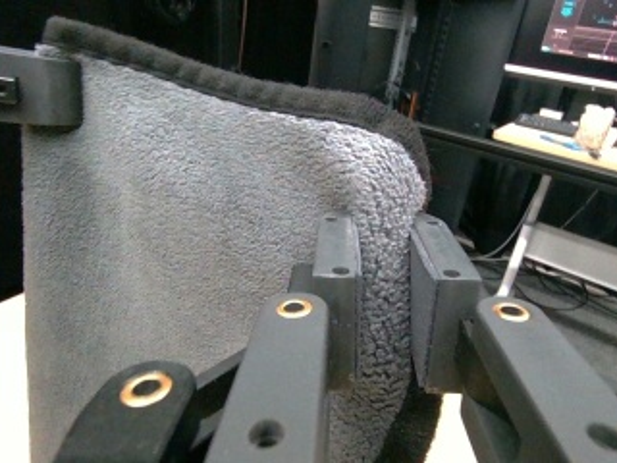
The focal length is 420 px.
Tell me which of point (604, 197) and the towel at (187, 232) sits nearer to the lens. the towel at (187, 232)
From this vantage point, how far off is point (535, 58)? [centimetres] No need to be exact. roughly 130 cm
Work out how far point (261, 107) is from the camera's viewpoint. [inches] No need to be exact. roughly 5 in
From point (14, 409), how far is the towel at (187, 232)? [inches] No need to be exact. roughly 15 in
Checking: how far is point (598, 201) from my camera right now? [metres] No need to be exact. roughly 1.57 m
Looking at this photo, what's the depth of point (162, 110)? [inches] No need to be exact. roughly 6 in
